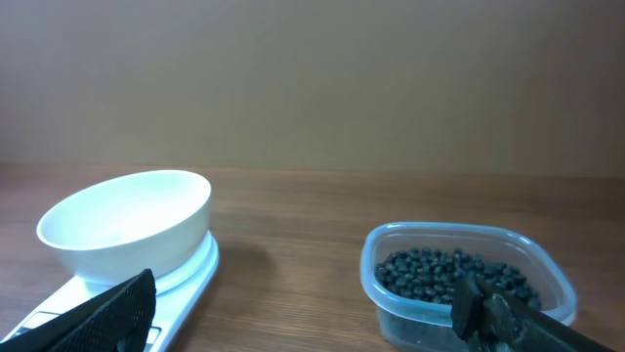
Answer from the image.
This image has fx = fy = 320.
Distance from the end of the fingers to the scale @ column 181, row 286, please.
A) 7 cm
B) 17 cm
C) 28 cm
D) 11 cm
C
Where along the depth axis is the bowl @ column 127, row 226, counting from the camera?
A) 40 cm
B) 18 cm
C) 9 cm
A
Align with the bowl @ column 127, row 226: left or right?
A) right
B) left
B
